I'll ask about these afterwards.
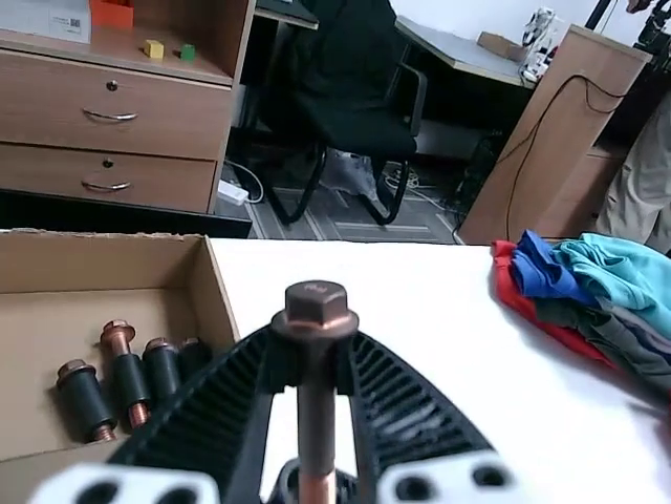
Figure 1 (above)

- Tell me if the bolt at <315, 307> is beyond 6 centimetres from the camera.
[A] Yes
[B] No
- [A] Yes
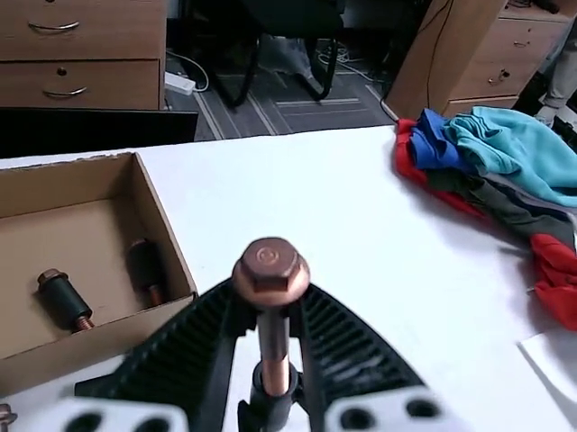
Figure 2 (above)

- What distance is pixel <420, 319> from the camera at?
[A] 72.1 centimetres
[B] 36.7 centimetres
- [B] 36.7 centimetres
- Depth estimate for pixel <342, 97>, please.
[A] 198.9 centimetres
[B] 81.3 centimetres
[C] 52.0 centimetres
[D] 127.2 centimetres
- [A] 198.9 centimetres
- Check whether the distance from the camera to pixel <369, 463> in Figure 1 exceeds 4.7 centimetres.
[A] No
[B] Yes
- [B] Yes
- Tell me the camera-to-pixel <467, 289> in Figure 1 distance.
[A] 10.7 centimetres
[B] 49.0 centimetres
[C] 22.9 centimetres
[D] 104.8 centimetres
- [B] 49.0 centimetres
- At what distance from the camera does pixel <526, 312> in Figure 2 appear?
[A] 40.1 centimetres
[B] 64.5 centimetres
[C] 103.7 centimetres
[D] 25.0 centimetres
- [A] 40.1 centimetres
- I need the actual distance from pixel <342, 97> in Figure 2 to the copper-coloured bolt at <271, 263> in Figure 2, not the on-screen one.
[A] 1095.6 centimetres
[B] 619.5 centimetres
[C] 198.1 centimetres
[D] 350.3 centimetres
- [C] 198.1 centimetres
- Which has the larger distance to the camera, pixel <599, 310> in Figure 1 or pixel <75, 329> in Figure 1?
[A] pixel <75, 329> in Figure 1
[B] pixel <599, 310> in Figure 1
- [B] pixel <599, 310> in Figure 1
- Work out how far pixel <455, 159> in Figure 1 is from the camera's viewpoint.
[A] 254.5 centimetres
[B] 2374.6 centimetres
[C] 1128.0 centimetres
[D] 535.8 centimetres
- [A] 254.5 centimetres
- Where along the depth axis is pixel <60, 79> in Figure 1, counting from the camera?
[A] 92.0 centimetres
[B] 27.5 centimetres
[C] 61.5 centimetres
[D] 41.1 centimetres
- [A] 92.0 centimetres
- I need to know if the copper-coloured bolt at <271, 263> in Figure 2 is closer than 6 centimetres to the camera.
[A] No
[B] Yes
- [A] No
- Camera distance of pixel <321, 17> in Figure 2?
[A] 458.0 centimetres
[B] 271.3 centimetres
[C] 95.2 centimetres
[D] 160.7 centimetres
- [D] 160.7 centimetres
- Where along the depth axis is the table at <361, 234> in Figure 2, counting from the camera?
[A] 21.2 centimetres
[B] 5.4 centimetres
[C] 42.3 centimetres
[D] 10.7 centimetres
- [C] 42.3 centimetres
